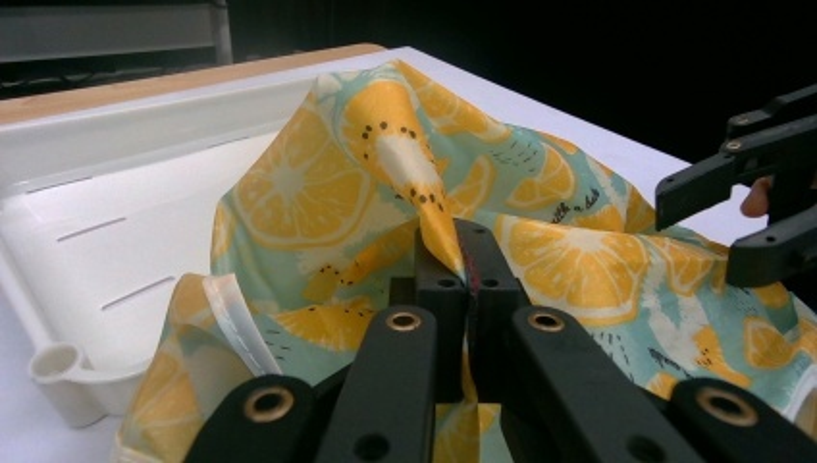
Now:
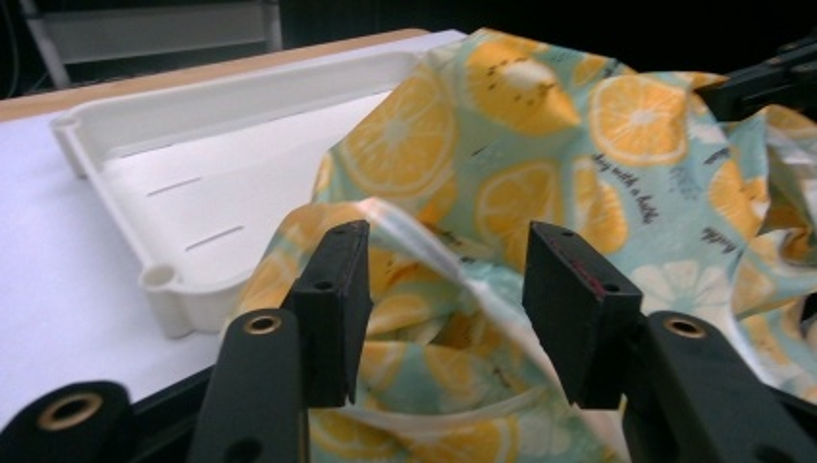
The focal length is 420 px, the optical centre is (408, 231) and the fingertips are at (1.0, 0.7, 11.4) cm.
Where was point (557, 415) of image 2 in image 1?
out of view
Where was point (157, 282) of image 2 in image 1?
[53, 369]
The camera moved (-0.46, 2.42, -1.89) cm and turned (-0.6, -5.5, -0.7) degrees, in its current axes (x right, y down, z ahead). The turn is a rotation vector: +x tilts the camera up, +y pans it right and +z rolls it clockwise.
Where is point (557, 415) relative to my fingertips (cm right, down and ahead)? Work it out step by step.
Match in image 1: out of view, so can't triangulate
Depth ≈ 12.9 cm
Right of the camera = (x − centre x) × depth / focal length = (557 − 408) × 12.9 / 420 = 4.6 cm
Down from the camera = (y − centre y) × depth / focal length = (415 − 231) × 12.9 / 420 = 5.7 cm
From the fingertips = (right, down, depth) − fingertips = (4.6, 5.7, 12.9) − (1.0, 0.7, 11.4) = (3.6, 5.0, 1.5) cm
If I closed now, would that point be between the fingertips? no
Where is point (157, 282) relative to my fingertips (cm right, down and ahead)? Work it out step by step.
Match in image 1: (53, 369)
Lens distortion: small
Without the rotation = (53, 369) rotated by (0.6, 5.5, 0.7) degrees = (117, 351)
Parallax in y = 351 − 282 = 69 px
Pixels from centre = 351 − 231 = 120 px
Depth = (focal length × move down − pixels from centre × move ahead) / parallax = (420 × 2.42 − 120 × (-1.89)) / 69 = (1016.4 − (-226.8)) / 69 = 1243.2 / 69 = 18.0 cm
Right of the camera ≈ -10.9 cm
Down from the camera ≈ 2.2 cm
From the fingertips = (right, down, depth) − fingertips = (-10.9, 2.2, 18.0) − (1.0, 0.7, 11.4) = (-11.9, 1.5, 6.6) cm
If I closed now, would that point be between the fingertips? no
